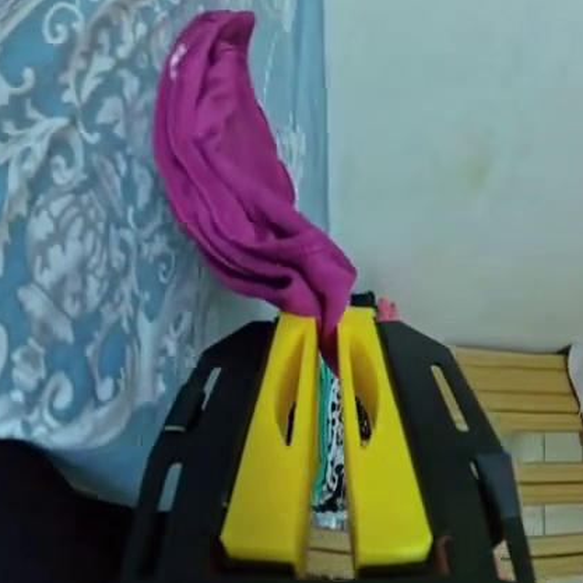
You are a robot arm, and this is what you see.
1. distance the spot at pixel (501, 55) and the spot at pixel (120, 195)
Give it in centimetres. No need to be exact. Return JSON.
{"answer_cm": 111}
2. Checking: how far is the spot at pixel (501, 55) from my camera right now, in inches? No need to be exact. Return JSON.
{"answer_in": 35}
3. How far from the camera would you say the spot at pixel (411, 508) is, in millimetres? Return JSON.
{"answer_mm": 63}
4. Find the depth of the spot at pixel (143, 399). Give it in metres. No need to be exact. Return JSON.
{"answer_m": 0.29}
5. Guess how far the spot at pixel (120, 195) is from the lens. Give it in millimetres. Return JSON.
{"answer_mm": 260}
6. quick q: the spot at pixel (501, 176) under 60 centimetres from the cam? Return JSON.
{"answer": false}
